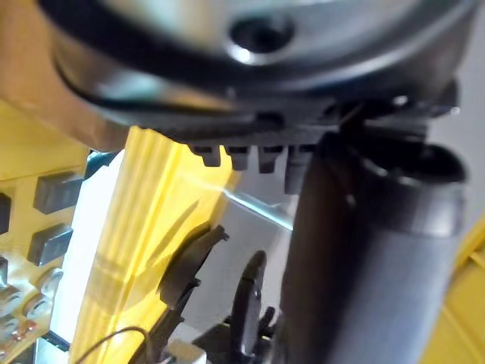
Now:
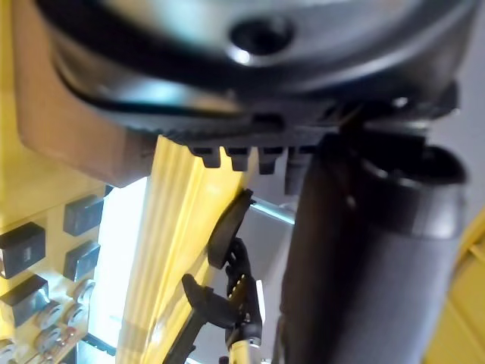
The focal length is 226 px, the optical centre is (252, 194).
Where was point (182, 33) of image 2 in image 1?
moved
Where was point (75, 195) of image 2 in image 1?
[51, 169]
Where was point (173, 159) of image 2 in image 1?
hidden
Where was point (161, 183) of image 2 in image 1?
hidden
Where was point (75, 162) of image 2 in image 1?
[53, 121]
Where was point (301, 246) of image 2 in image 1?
on the gripper
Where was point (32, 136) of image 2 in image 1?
[11, 89]
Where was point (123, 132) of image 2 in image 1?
hidden
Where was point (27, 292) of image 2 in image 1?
out of view
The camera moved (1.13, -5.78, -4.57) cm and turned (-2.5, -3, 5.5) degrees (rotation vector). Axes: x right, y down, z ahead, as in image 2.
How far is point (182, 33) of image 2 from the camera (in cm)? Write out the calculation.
In image 1: it moved, so can't triangulate
Depth ~ 4.4 cm
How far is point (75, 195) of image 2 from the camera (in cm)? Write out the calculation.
In image 1: (51, 169)
Lens distortion: small
Without the rotation = (51, 169) rotated by (2.5, 3, -5.5) degrees = (69, 178)
Parallax in y = 178 - 195 = -17 px
Pixels from centre = 178 - 194 = -16 px
Depth = (focal length * move down - pixels from centre * move ahead) / parallax = (226 * (-5.78) - (-16) * (-4.57)) / (-17) = (-1306.28 - 73.12) / (-17) = -1379.4 / (-17) = 81.1 cm
